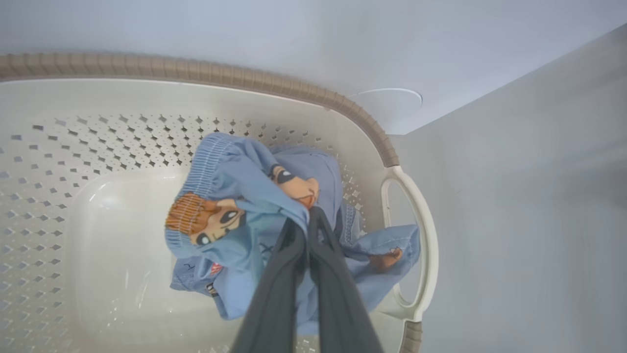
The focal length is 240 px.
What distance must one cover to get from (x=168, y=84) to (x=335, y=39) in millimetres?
96

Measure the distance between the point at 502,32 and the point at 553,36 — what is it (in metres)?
0.044

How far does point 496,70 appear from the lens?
179mm

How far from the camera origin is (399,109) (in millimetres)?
233

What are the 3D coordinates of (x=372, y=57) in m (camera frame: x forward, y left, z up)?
(0.141, -0.035, 0.066)

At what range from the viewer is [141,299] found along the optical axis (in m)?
0.231

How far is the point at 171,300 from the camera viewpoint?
0.790ft

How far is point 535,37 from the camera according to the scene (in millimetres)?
140

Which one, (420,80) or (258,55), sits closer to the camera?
(258,55)

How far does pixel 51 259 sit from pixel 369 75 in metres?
0.306

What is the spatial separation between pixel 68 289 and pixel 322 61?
0.964 ft

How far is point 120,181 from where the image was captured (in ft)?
0.761

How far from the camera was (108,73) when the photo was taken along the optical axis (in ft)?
0.398

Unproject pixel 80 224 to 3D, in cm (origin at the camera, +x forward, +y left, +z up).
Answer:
(22.0, 22.0, -5.1)

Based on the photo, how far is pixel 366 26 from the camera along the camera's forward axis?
11.5cm

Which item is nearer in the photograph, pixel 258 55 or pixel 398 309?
pixel 258 55

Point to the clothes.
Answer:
(235, 196)

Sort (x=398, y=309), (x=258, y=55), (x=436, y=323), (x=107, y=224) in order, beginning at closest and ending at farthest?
(x=258, y=55) < (x=398, y=309) < (x=107, y=224) < (x=436, y=323)
